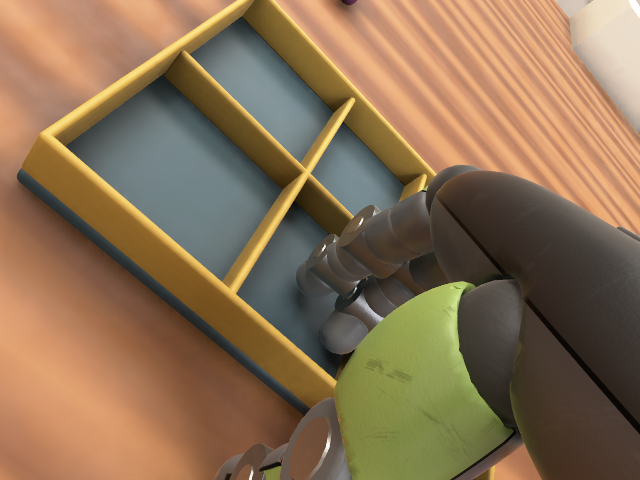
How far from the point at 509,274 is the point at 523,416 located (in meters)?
0.024

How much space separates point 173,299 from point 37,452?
55 mm

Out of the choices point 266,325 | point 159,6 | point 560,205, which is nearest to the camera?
point 560,205

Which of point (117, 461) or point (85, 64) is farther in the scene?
point (85, 64)

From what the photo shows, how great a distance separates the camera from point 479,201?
112mm

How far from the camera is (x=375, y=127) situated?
10.92 inches

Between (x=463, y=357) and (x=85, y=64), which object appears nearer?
(x=463, y=357)

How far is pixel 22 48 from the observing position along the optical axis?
18.1cm

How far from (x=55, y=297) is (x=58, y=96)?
0.072m

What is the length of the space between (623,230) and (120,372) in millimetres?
130

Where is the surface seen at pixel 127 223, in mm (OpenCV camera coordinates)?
(-54, -5, 155)

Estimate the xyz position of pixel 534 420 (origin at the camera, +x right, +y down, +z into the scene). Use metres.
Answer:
(0.028, 0.024, 0.073)

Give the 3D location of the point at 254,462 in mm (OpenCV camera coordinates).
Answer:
(-15, 52, 130)

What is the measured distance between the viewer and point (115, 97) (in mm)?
171

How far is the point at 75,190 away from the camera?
15.3 cm

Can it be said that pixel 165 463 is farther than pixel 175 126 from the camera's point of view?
No

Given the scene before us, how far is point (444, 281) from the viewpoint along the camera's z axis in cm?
16.6

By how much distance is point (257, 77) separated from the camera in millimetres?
251

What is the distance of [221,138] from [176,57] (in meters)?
0.034

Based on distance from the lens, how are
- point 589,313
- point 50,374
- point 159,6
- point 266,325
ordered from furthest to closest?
point 159,6 → point 266,325 → point 50,374 → point 589,313

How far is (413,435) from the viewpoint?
0.291 feet

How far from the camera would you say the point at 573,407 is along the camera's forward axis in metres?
0.067

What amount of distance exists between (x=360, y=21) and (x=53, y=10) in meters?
0.220
